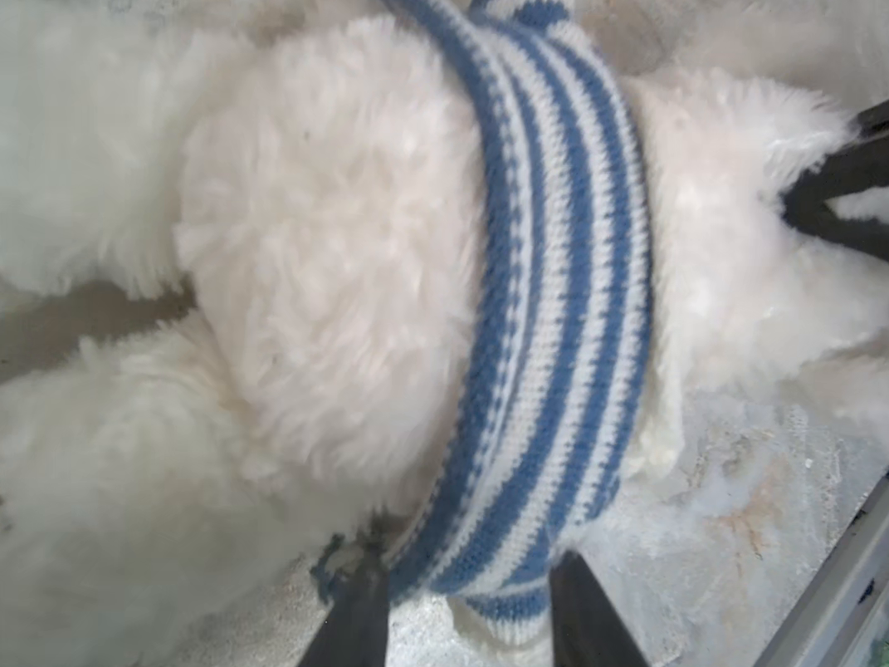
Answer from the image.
- The teddy bear at (x=329, y=252) - up or down from the tool axis in the wrist image?
- up
- Please estimate how far the teddy bear at (x=329, y=252) lies ahead of the gripper tips along its pointing axis.
- approx. 2.9 centimeters
- Estimate the left/right move needed to align the gripper with the teddy bear at (x=329, y=252).
- 2.4 centimeters to the left
